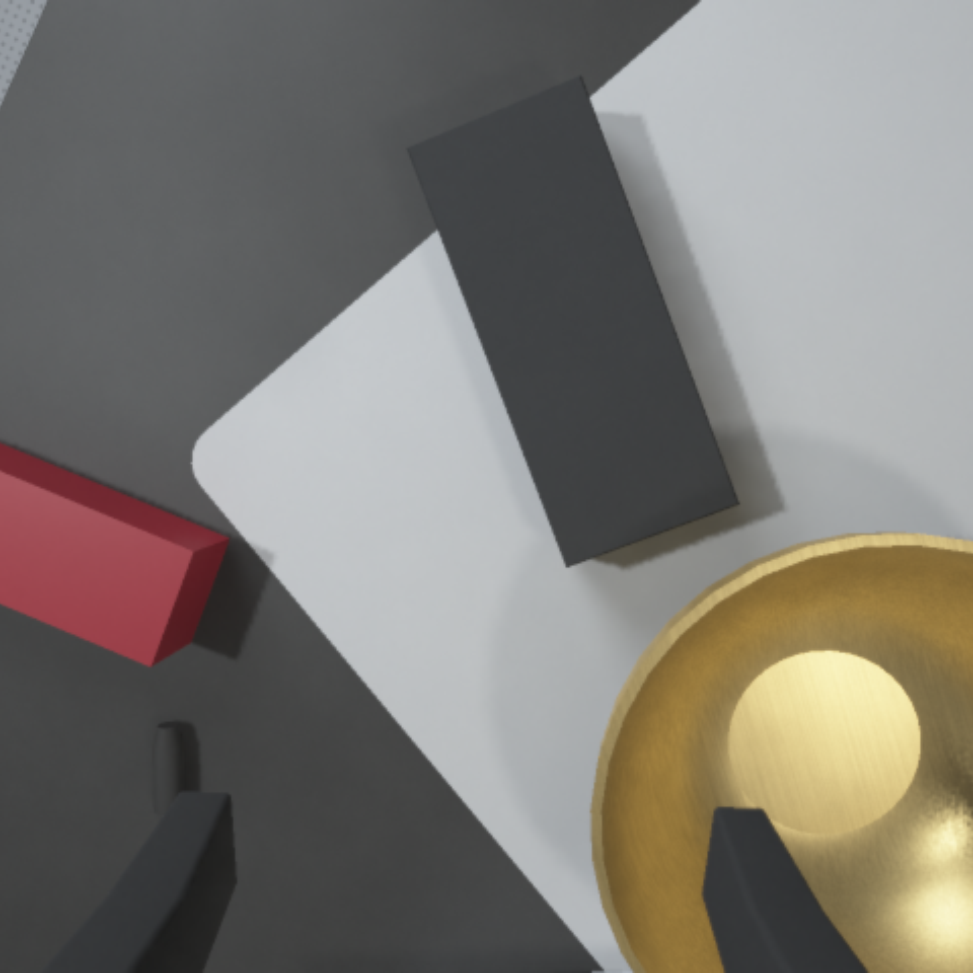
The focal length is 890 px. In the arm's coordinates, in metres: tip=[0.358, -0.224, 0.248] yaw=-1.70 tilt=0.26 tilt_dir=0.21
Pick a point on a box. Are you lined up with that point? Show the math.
Box: pixel (572, 323)
Going straight down, the gripper lands at: (534, 576)
Offset right in the picture: about 0.009 m
Offset up in the picture: about 0.084 m
Picture right, in the arm's axes = (cos(yaw), sin(yaw)) = (cos(-1.70), sin(-1.70)) = (-0.129, -0.992)
Picture up, in the arm's axes = (-sin(yaw), cos(yaw)) = (0.992, -0.129)
Move = offset right * picture right + offset up * picture up = 0.009 * (-0.129, -0.992) + 0.084 * (0.992, -0.129) = (0.082, -0.020) m
New position = tip + move = (0.358, -0.224) + (0.082, -0.020) = (0.440, -0.244) m
Distance to move = sqrt(0.082^2 + (-0.020)^2) = 0.084 m
Lined up (within 0.02 m)? 0.084 >= 0.02, so no
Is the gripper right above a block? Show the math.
Block: pixel (51, 546)
Going straight down, the gripper lands at: (534, 576)
Offset right in the picture: about -0.154 m
Offset up in the picture: about 0.007 m
Picture right, in the arm's axes = (cos(yaw), sin(yaw)) = (cos(-1.70), sin(-1.70)) = (-0.129, -0.992)
Picture up, in the arm's axes = (-sin(yaw), cos(yaw)) = (0.992, -0.129)
Move = offset right * picture right + offset up * picture up = -0.154 * (-0.129, -0.992) + 0.007 * (0.992, -0.129) = (0.027, 0.152) m
New position = tip + move = (0.358, -0.224) + (0.027, 0.152) = (0.385, -0.072) m
Distance to move = sqrt(0.027^2 + 0.152^2) = 0.154 m
Lined up (within 0.02 m)? 0.154 >= 0.02, so no
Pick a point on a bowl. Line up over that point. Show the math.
Bowl: pixel (894, 761)
Going straight down, the gripper lands at: (534, 576)
Offset right in the picture: about 0.124 m
Offset up in the picture: about -0.055 m
Picture right, in the arm's axes = (cos(yaw), sin(yaw)) = (cos(-1.70), sin(-1.70)) = (-0.129, -0.992)
Picture up, in the arm's axes = (-sin(yaw), cos(yaw)) = (0.992, -0.129)
Move = offset right * picture right + offset up * picture up = 0.124 * (-0.129, -0.992) + (-0.055) * (0.992, -0.129) = (-0.071, -0.116) m
New position = tip + move = (0.358, -0.224) + (-0.071, -0.116) = (0.287, -0.340) m
Distance to move = sqrt((-0.071)^2 + (-0.116)^2) = 0.136 m
Lined up before the move (within 0.02 m)? 0.136 >= 0.02, so no
